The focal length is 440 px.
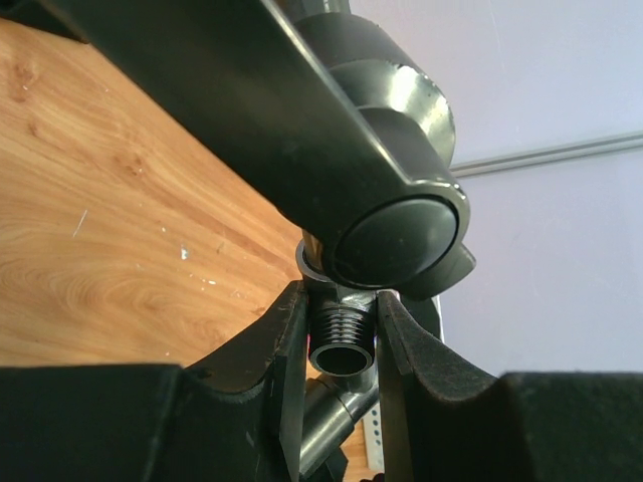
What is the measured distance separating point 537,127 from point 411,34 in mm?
374

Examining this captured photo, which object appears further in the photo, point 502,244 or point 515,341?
point 502,244

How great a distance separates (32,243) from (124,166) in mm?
91

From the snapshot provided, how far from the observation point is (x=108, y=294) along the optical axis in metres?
0.32

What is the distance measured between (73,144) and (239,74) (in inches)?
11.75

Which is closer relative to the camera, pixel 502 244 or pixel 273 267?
pixel 273 267

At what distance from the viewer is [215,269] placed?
418 mm

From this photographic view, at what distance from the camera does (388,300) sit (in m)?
0.13

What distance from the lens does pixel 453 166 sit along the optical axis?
106.0cm

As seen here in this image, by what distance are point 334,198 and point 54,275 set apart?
273 millimetres

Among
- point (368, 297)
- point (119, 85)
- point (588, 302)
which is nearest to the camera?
point (368, 297)

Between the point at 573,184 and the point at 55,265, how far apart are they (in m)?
0.98

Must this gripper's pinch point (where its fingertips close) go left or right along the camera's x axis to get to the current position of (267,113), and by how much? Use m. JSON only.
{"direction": "left", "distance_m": 0.016}

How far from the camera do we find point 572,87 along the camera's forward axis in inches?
31.51

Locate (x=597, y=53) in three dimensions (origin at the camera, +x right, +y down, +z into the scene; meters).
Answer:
(0.483, -0.328, 0.727)

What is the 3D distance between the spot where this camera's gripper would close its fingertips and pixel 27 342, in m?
0.23

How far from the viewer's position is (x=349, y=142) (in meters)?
0.08

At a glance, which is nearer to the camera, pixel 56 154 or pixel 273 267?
pixel 56 154

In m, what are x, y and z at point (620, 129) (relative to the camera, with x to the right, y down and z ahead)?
(0.643, -0.241, 0.890)

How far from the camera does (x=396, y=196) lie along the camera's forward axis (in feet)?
0.29

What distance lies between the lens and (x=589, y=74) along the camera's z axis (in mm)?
768

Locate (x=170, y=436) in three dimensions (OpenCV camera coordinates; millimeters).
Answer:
(-14, 18, 41)

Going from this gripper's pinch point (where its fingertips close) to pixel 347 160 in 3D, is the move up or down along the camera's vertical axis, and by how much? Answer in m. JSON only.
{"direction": "up", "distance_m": 0.035}

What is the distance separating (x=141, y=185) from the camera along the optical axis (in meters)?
0.36

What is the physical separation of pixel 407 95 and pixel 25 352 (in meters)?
0.29

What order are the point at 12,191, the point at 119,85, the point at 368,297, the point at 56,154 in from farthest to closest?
1. the point at 119,85
2. the point at 56,154
3. the point at 12,191
4. the point at 368,297

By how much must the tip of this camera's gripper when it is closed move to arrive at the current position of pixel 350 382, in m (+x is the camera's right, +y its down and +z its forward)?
(0.003, 0.033, 0.014)
